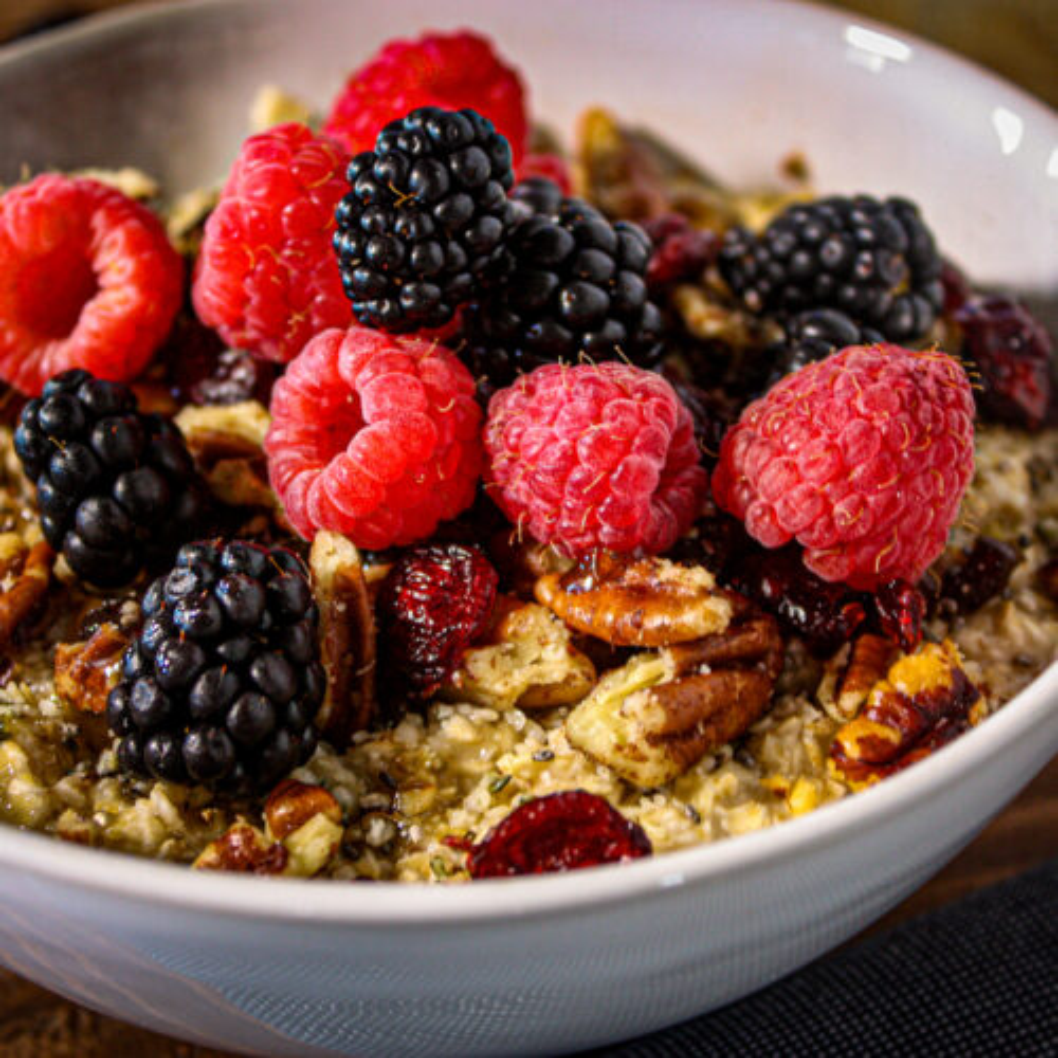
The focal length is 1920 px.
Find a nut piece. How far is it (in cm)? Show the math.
Pixel: (343, 637)
Edge pixels: (337, 534), (348, 743)
Size in pixels = sqrt((348 - 337)**2 + (743 - 534)**2) = 209 px
Actual size ~ 1.9 cm
Depth = focal length * actual size / size in pixels = 1920 * 1.9 / 209 = 17.5 cm
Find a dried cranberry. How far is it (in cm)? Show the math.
Pixel: (557, 836)
Edge pixels: (470, 851), (640, 826)
Size in pixels = sqrt((640 - 470)**2 + (851 - 826)**2) = 172 px
Actual size ~ 1.4 cm
Depth = focal length * actual size / size in pixels = 1920 * 1.4 / 172 = 15.6 cm
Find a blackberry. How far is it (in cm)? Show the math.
Pixel: (221, 671)
Edge pixels: (189, 781), (259, 544)
Size in pixels = sqrt((259 - 189)**2 + (781 - 544)**2) = 247 px
Actual size ~ 2.0 cm
Depth = focal length * actual size / size in pixels = 1920 * 2.0 / 247 = 15.5 cm
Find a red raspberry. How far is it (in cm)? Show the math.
Pixel: (855, 462)
Edge pixels: (735, 515), (972, 407)
Size in pixels = sqrt((972 - 735)**2 + (515 - 407)**2) = 260 px
Actual size ~ 2.3 cm
Depth = focal length * actual size / size in pixels = 1920 * 2.3 / 260 = 17.0 cm
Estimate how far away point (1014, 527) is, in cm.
19.5
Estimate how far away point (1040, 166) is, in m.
0.224
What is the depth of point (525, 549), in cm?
18.0
